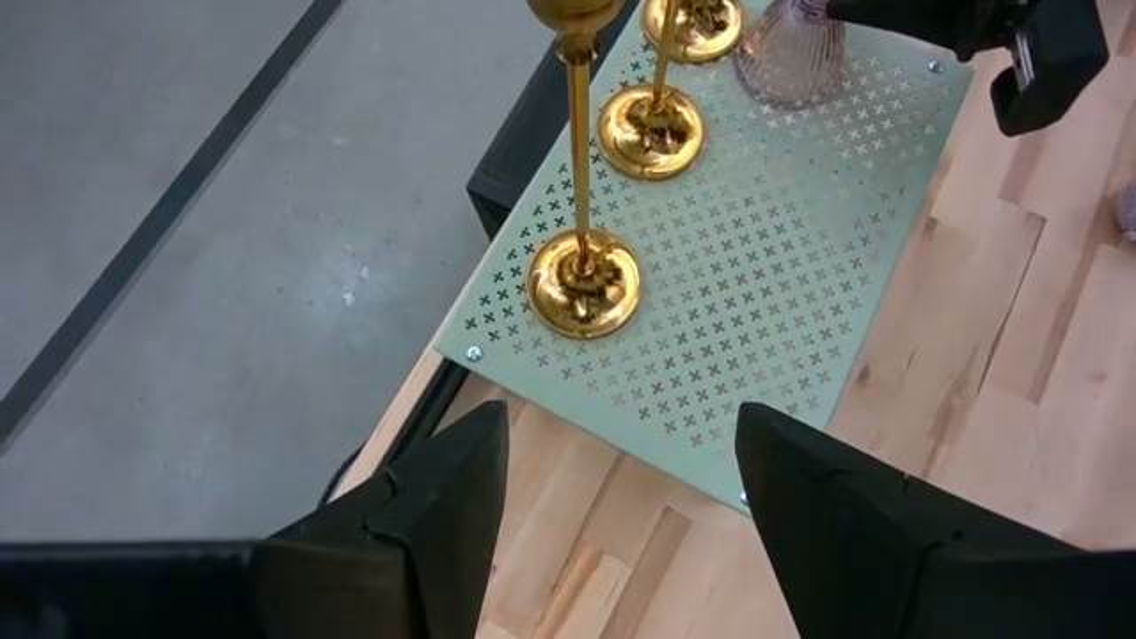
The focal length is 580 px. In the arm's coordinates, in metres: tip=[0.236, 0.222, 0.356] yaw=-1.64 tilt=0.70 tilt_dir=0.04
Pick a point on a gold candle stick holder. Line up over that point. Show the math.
Gold candle stick holder: at (586, 284)
Going straight down, the gripper lands at: (628, 504)
Error right in the picture ≈ -0.020 m
Error up in the picture ≈ 0.112 m
Picture right, in the arm's axes = (cos(yaw), sin(yaw)) = (cos(-1.64), sin(-1.64)) = (-0.069, -0.998)
Picture up, in the arm's axes = (-sin(yaw), cos(yaw)) = (0.998, -0.069)
Move = error right · picture right + error up · picture up = -0.020 · (-0.069, -0.998) + 0.112 · (0.998, -0.069) = (0.113, 0.012) m
Target = tip + move = (0.236, 0.222) + (0.113, 0.012) = (0.349, 0.234) m
Length of the move = √(0.113² + 0.012²) = 0.114 m
Lined up to begin with (within 0.02 m)? 0.114 ≥ 0.02, so no
